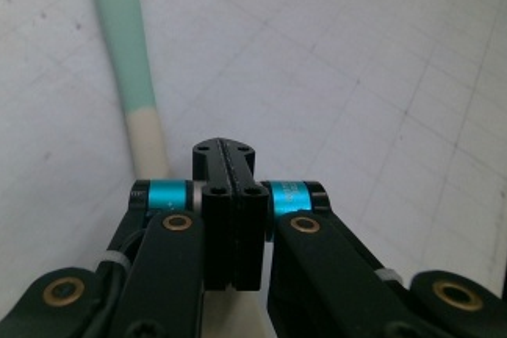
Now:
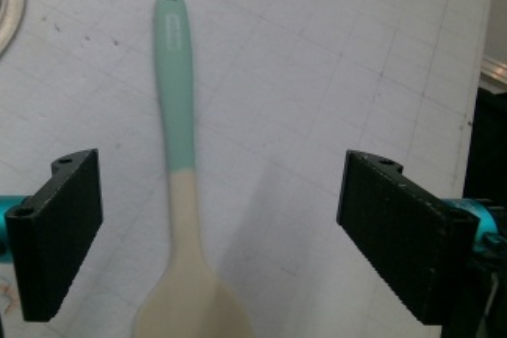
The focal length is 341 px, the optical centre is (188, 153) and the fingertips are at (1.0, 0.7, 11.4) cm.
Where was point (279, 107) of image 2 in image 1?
[272, 135]
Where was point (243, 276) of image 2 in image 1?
out of view
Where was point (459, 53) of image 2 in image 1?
[502, 102]
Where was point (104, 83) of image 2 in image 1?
[49, 73]
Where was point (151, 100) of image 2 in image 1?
[106, 103]
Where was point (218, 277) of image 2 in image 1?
out of view
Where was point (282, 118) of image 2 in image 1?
[274, 149]
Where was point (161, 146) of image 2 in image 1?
[105, 164]
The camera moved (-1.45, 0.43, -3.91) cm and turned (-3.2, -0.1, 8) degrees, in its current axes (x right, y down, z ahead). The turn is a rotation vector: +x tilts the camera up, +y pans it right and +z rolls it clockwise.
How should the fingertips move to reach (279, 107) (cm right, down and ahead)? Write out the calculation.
Match in image 1: (272, 135)
Lens distortion: small
Corrected for the turn = (272, 135) rotated by (3.2, 0.1, -8) degrees = (268, 104)
Shift in x = 268 - 279 = -11 px
Pixels from centre = 268 - 188 = 80 px
Depth = (focal length × move right - pixels from centre × move ahead) / shift = (341 × (-1.45) - 80 × (-3.91)) / (-11) = (-494.45 - (-312.8)) / (-11) = -181.65 / (-11) = 16.5 cm
Right of the camera = (x - centre x) × depth / focal length = (279 - 188) × 16.5 / 341 = 4.4 cm
Down from the camera = (y - centre y) × depth / focal length = (107 - 153) × 16.5 / 341 = -2.2 cm
From the fingertips = (right, down, depth) - fingertips = (4.4, -2.2, 16.5) - (1.0, 0.7, 11.4) = (3.4, -2.9, 5.1) cm
Would closing now pinch that exact spot? no
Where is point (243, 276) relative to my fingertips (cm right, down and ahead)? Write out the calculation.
Match in image 1: out of view, so can't triangulate
Depth by eye ≈ 13.1 cm
Right of the camera = (x - centre x) × depth / focal length = (243 - 188) × 13.1 / 341 = 2.1 cm
Down from the camera = (y - centre y) × depth / focal length = (276 - 153) × 13.1 / 341 = 4.7 cm
From the fingertips = (right, down, depth) - fingertips = (2.1, 4.7, 13.1) - (1.0, 0.7, 11.4) = (1.1, 4.0, 1.7) cm
Would closing now pinch that exact spot? no
